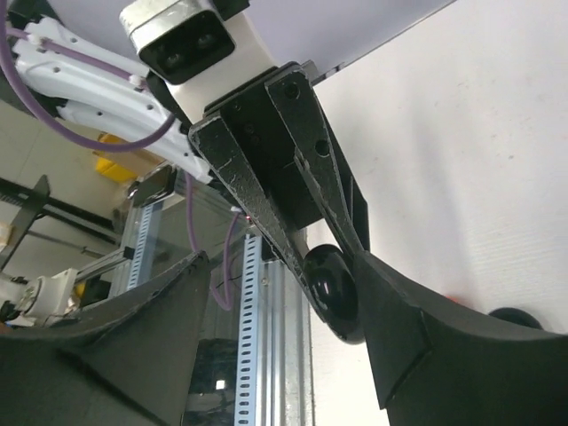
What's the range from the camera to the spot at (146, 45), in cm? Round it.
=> Approx. 15 cm.
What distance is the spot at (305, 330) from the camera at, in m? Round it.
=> Approx. 0.45 m.
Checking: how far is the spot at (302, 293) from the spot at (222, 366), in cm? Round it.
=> Approx. 17 cm.
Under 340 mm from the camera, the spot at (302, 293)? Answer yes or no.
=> No.
